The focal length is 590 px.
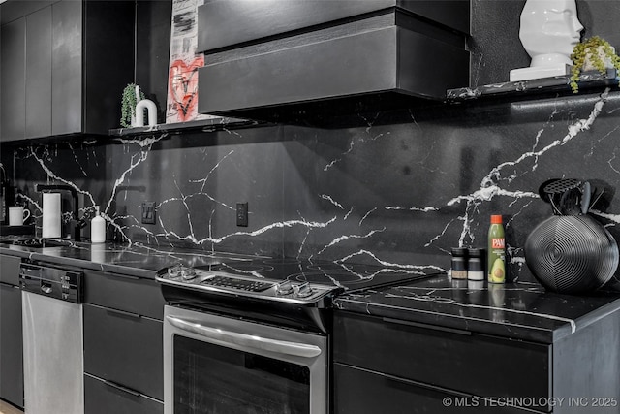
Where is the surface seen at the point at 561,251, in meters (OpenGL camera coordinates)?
(0.73, -0.13, -1.70)

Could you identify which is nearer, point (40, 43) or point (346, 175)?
point (346, 175)

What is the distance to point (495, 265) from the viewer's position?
1948mm

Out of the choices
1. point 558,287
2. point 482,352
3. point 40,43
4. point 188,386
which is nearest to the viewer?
point 482,352

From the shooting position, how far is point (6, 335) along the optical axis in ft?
10.3

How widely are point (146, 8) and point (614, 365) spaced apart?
291 cm

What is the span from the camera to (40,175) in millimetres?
4172

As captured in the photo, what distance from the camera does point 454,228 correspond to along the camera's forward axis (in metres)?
2.13

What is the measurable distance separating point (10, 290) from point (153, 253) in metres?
0.85

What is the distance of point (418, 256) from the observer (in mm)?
2221

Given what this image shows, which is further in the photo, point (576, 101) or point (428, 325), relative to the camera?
point (576, 101)

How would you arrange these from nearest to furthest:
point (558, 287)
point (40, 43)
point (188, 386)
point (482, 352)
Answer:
point (482, 352), point (558, 287), point (188, 386), point (40, 43)

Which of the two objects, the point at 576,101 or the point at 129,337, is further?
the point at 129,337

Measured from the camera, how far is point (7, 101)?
12.5ft

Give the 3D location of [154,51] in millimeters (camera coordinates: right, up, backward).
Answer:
(-869, 867, -3279)

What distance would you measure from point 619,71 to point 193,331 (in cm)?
158

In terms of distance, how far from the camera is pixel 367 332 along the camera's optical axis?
1597 millimetres

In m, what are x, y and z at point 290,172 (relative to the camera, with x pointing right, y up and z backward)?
(-0.09, 0.16, -2.65)

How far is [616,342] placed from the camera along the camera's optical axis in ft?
5.51

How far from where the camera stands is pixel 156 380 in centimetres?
229

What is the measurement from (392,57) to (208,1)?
40.3 inches

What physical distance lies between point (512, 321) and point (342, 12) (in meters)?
1.12

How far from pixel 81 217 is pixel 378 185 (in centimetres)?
229
